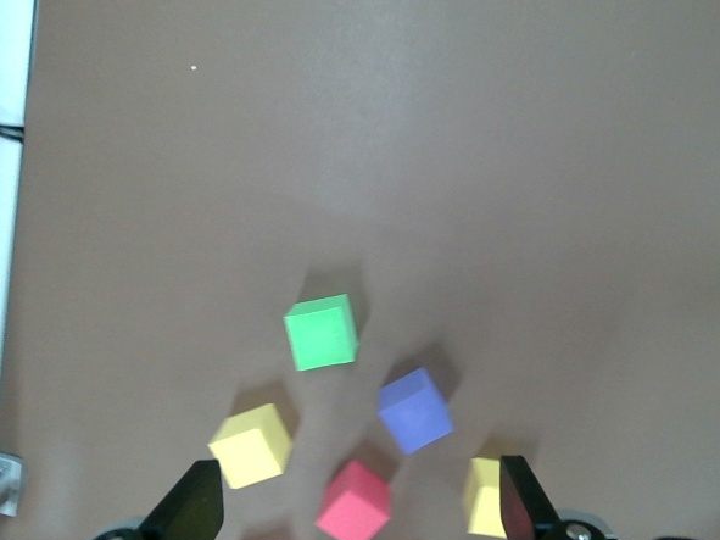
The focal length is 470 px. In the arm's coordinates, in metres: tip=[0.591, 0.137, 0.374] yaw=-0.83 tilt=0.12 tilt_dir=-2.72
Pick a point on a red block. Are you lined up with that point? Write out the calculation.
Red block: pixel (356, 502)
Going straight down, the gripper lands at: (391, 271)
Error right in the picture ≈ -0.042 m
Error up in the picture ≈ -0.255 m
Picture right, in the arm's axes = (cos(yaw), sin(yaw)) = (cos(-0.83), sin(-0.83)) = (0.675, -0.738)
Picture up, in the arm's axes = (-sin(yaw), cos(yaw)) = (0.738, 0.675)
Move = error right * picture right + error up * picture up = -0.042 * (0.675, -0.738) + (-0.255) * (0.738, 0.675) = (-0.217, -0.141) m
New position = tip + move = (0.591, 0.137) + (-0.217, -0.141) = (0.374, -0.004) m
Distance to move = sqrt((-0.217)^2 + (-0.141)^2) = 0.259 m
Lined up (within 0.02 m)? 0.259 >= 0.02, so no
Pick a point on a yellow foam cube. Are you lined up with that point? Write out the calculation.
Yellow foam cube: pixel (483, 484)
Going straight down, the gripper lands at: (391, 271)
Error right in the picture ≈ 0.101 m
Error up in the picture ≈ -0.238 m
Picture right, in the arm's axes = (cos(yaw), sin(yaw)) = (cos(-0.83), sin(-0.83)) = (0.675, -0.738)
Picture up, in the arm's axes = (-sin(yaw), cos(yaw)) = (0.738, 0.675)
Move = error right * picture right + error up * picture up = 0.101 * (0.675, -0.738) + (-0.238) * (0.738, 0.675) = (-0.107, -0.235) m
New position = tip + move = (0.591, 0.137) + (-0.107, -0.235) = (0.484, -0.098) m
Distance to move = sqrt((-0.107)^2 + (-0.235)^2) = 0.258 m
Lined up (within 0.02 m)? 0.258 >= 0.02, so no
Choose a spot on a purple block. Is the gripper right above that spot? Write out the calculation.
Purple block: pixel (412, 407)
Going straight down, the gripper lands at: (391, 271)
Error right in the picture ≈ 0.022 m
Error up in the picture ≈ -0.138 m
Picture right, in the arm's axes = (cos(yaw), sin(yaw)) = (cos(-0.83), sin(-0.83)) = (0.675, -0.738)
Picture up, in the arm's axes = (-sin(yaw), cos(yaw)) = (0.738, 0.675)
Move = error right * picture right + error up * picture up = 0.022 * (0.675, -0.738) + (-0.138) * (0.738, 0.675) = (-0.087, -0.109) m
New position = tip + move = (0.591, 0.137) + (-0.087, -0.109) = (0.504, 0.028) m
Distance to move = sqrt((-0.087)^2 + (-0.109)^2) = 0.139 m
Lined up (within 0.02 m)? 0.139 >= 0.02, so no
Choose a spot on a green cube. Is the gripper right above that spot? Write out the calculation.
Green cube: pixel (321, 326)
Going straight down, the gripper lands at: (391, 271)
Error right in the picture ≈ -0.072 m
Error up in the picture ≈ -0.046 m
Picture right, in the arm's axes = (cos(yaw), sin(yaw)) = (cos(-0.83), sin(-0.83)) = (0.675, -0.738)
Picture up, in the arm's axes = (-sin(yaw), cos(yaw)) = (0.738, 0.675)
Move = error right * picture right + error up * picture up = -0.072 * (0.675, -0.738) + (-0.046) * (0.738, 0.675) = (-0.083, 0.022) m
New position = tip + move = (0.591, 0.137) + (-0.083, 0.022) = (0.508, 0.159) m
Distance to move = sqrt((-0.083)^2 + 0.022^2) = 0.086 m
Lined up (within 0.02 m)? 0.086 >= 0.02, so no
